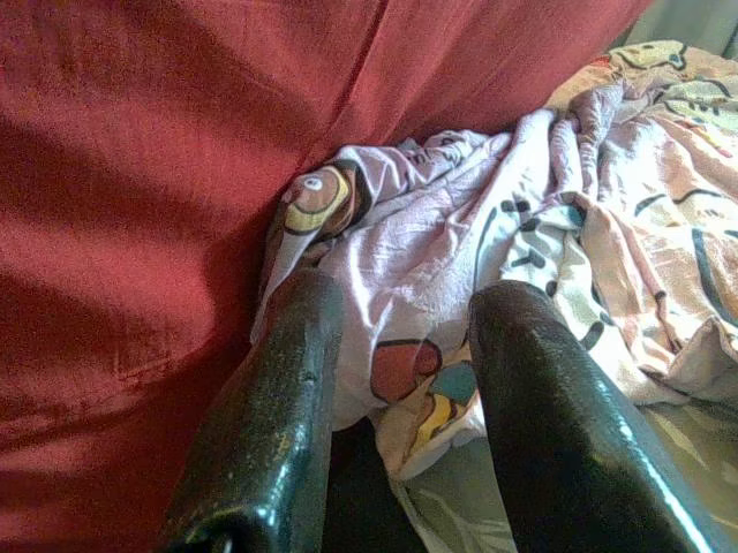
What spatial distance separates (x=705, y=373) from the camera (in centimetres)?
32.3

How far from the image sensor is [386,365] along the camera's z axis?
330 millimetres

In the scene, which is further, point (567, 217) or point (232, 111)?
point (567, 217)

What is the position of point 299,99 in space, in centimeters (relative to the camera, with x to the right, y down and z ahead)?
(-3.5, -8.8, 23.2)

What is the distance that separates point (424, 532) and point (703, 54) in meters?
1.213

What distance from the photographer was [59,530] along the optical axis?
0.317m

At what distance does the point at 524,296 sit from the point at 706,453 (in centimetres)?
33.8

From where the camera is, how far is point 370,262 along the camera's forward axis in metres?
0.345

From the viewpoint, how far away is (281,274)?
12.82 inches

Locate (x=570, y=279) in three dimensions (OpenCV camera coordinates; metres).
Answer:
(0.159, 0.003, 0.367)

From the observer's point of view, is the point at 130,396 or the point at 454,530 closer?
the point at 130,396

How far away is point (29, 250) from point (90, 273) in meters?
0.031

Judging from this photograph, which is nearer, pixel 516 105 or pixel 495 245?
pixel 495 245

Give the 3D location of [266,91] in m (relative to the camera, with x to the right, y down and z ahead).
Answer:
(-0.046, -0.083, 0.208)

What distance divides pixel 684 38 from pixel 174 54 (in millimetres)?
1589

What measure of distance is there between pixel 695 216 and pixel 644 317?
0.287 meters

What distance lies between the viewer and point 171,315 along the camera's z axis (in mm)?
265

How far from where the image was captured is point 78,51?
0.442 feet

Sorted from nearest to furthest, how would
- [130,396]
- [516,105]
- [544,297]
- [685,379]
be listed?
[544,297], [130,396], [685,379], [516,105]

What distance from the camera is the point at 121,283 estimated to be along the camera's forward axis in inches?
8.59

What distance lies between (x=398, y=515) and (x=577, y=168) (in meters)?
0.419

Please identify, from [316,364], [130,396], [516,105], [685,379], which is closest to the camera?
[316,364]

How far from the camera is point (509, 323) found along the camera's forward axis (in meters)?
0.085
